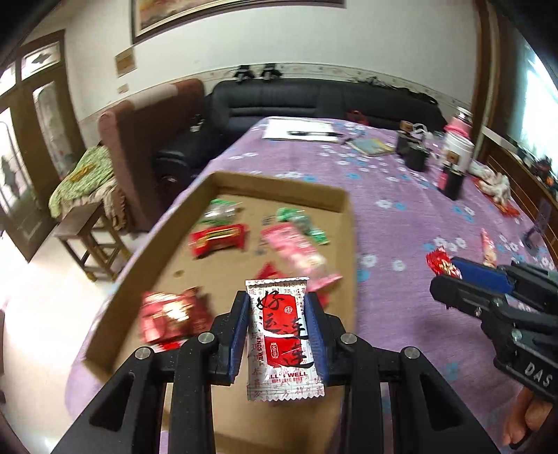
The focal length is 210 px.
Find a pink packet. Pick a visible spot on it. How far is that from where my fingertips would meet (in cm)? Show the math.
Where the fingertips would meet: at (275, 296), depth ≈ 13.1 cm
Pink packet: at (296, 251), depth ≈ 21.5 cm
Ahead = object depth − fingertip depth = 21.5 − 13.1 = 8.4 cm
Right of the fingertips ≈ 2.2 cm
Down from the fingertips ≈ -2.4 cm
Distance = √(ahead² + right² + down²) = √(8.4² + 2.2² + (-2.4)²) = 9.0 cm
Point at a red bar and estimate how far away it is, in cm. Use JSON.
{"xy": [218, 239], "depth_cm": 23.1}
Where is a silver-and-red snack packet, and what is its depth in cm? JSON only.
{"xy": [283, 339], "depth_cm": 10.2}
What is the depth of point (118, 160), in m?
0.909
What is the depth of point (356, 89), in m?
1.132
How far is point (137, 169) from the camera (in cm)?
102.0
